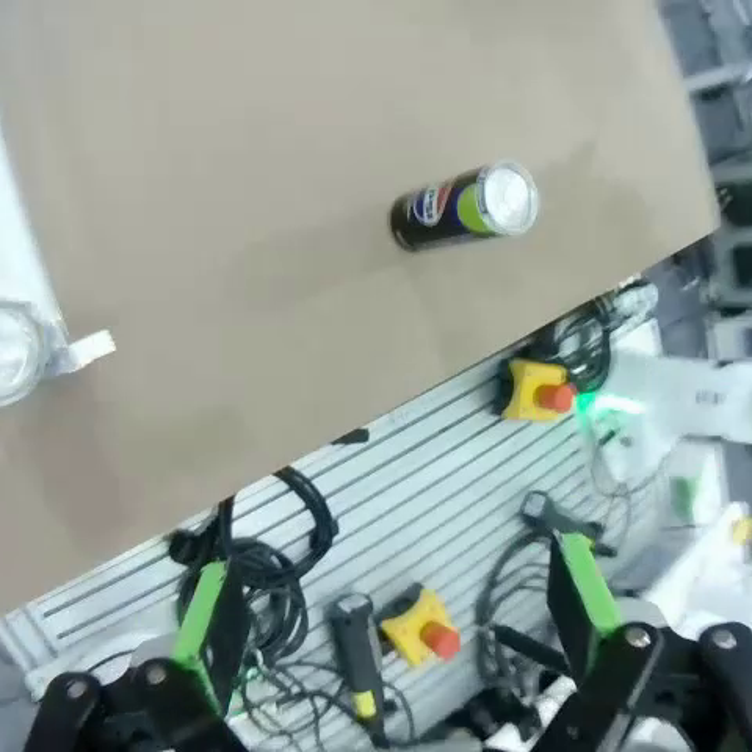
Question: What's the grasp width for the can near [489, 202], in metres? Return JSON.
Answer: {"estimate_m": 0.053}

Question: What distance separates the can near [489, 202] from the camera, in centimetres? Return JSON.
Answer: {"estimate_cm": 39.2}

